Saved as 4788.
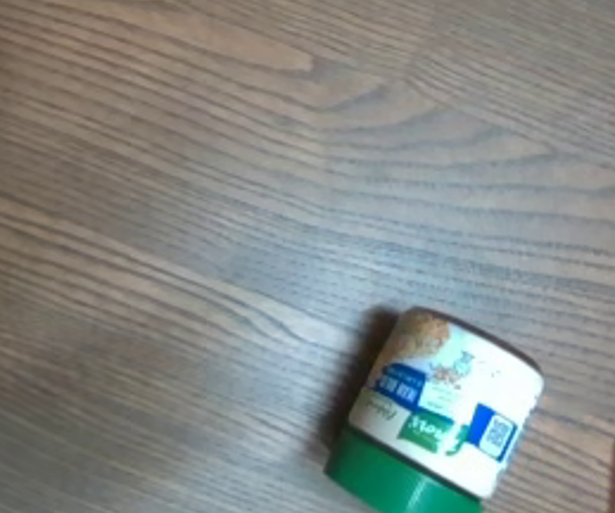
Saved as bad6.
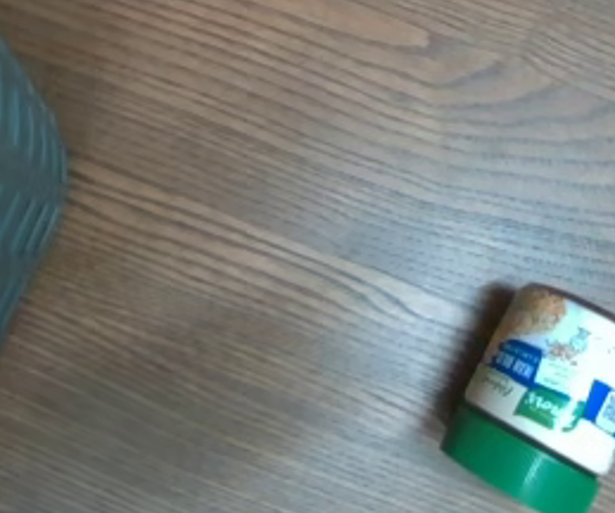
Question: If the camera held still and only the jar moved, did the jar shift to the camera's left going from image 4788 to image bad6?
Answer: No.

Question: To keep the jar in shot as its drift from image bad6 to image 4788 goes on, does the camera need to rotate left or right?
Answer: Left.

